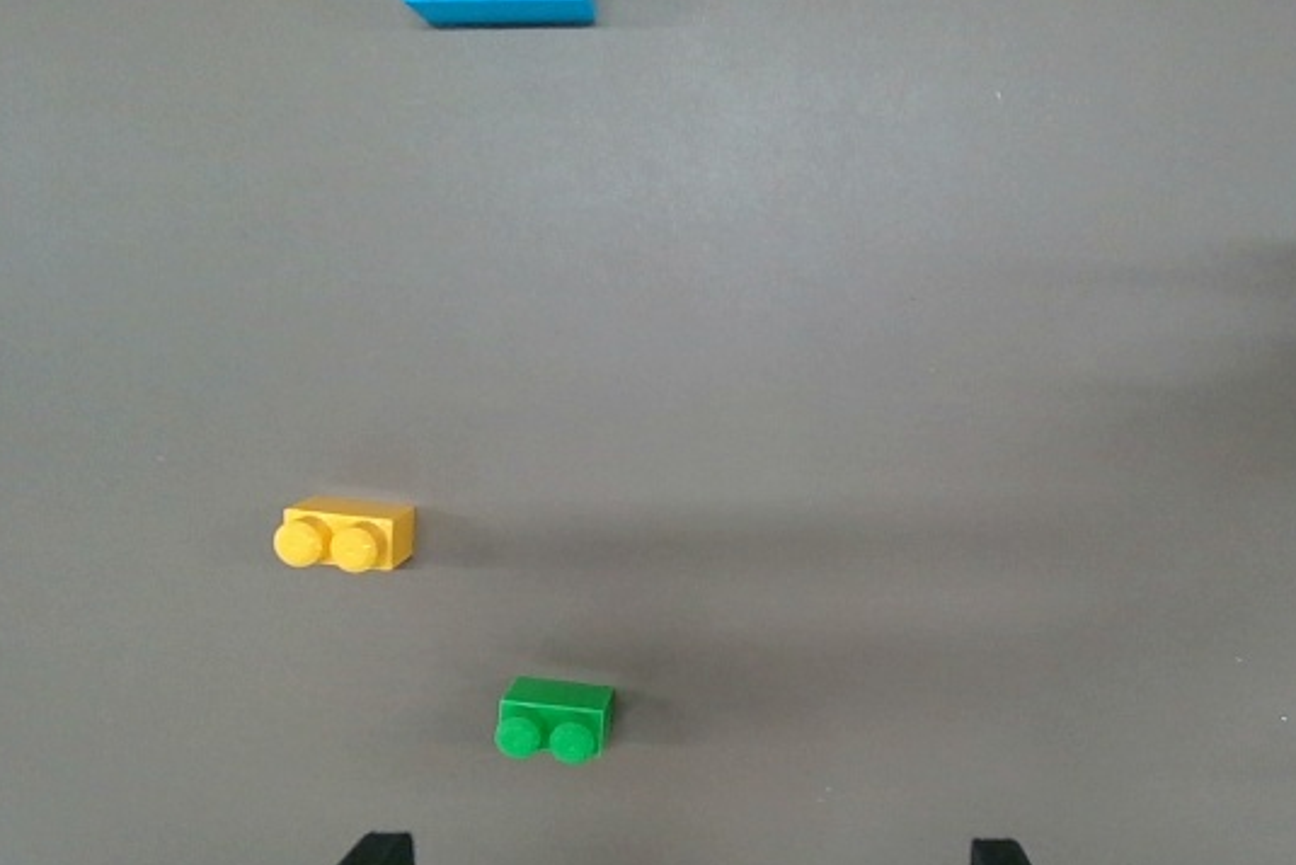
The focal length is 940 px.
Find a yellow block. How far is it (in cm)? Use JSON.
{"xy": [325, 529], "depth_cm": 53.4}
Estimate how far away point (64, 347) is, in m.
0.55
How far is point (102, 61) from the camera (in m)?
0.52
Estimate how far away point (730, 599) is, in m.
0.59
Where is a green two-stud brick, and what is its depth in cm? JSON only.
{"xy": [563, 720], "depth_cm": 56.4}
